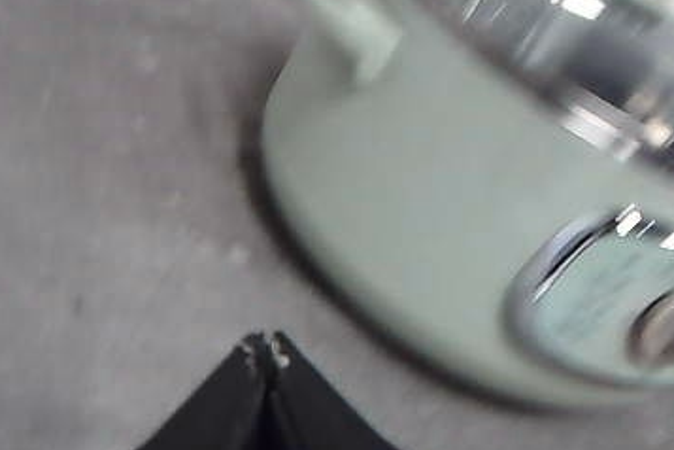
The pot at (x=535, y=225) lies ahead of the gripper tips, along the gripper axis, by 7 in.
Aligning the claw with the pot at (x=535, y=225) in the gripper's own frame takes 4 in to the right and 2 in down.
